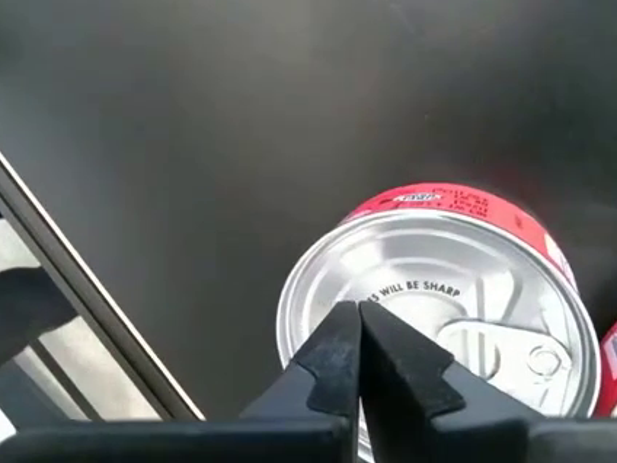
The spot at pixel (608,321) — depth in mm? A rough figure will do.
138 mm
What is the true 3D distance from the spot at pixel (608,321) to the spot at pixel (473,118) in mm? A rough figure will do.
73 mm
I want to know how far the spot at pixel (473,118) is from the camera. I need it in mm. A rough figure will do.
134 mm
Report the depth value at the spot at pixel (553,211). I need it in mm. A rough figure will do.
134 mm
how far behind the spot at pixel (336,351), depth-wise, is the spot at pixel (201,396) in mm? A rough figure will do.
138 mm
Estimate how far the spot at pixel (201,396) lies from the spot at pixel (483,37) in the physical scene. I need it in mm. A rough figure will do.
182 mm
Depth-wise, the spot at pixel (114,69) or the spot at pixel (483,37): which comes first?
the spot at pixel (483,37)
